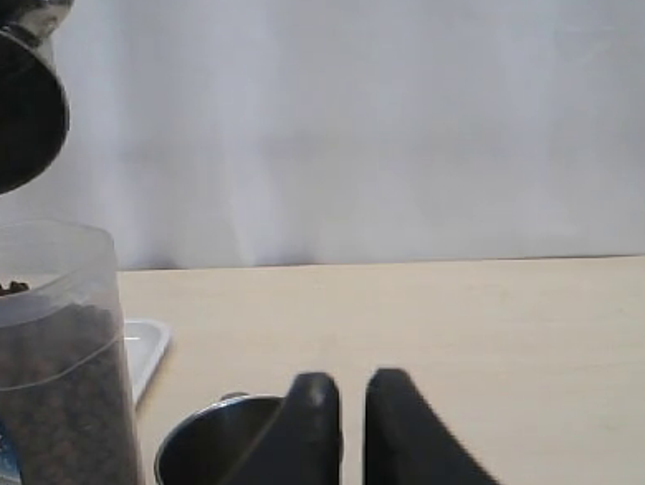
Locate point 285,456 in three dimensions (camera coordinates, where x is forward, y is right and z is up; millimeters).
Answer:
(90, -4, -23)

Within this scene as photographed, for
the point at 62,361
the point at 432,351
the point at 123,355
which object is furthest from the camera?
the point at 432,351

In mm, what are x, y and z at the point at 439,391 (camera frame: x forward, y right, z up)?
(537, 77, -98)

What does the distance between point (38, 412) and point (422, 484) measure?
0.929 feet

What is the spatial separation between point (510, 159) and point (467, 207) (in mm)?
55

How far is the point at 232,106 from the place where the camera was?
67.8 centimetres

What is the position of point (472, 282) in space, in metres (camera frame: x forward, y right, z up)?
(0.683, 0.126, -0.033)

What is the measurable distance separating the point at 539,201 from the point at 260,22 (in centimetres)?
27.7

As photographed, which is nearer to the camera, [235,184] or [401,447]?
[401,447]

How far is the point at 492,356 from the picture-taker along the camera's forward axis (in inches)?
22.50

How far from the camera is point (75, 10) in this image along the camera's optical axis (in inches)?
25.60

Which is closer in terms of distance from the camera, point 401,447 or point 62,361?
point 401,447

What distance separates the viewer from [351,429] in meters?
0.50

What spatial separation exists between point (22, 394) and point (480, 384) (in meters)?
0.31

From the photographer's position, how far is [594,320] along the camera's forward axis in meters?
0.61

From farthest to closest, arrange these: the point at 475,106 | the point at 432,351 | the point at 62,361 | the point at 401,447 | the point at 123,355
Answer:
the point at 475,106 → the point at 432,351 → the point at 123,355 → the point at 62,361 → the point at 401,447

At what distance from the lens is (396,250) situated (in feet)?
2.39

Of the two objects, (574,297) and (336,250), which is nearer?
(574,297)

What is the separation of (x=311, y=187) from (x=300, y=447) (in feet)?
2.03

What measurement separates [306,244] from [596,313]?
0.25 m

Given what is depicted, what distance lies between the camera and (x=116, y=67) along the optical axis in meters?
0.67

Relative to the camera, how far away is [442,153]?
68.2 cm

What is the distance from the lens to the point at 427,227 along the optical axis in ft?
2.35
